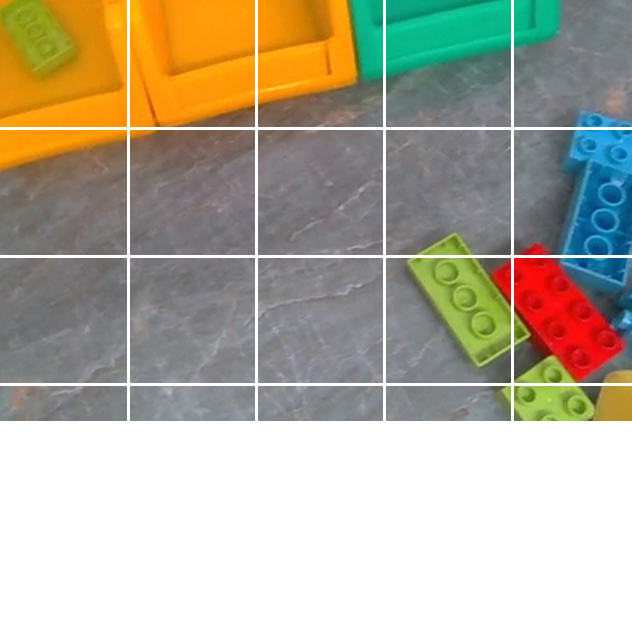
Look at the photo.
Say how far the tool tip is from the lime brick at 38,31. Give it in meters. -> The separation between the fingertips and the lime brick at 38,31 measures 0.388 m.
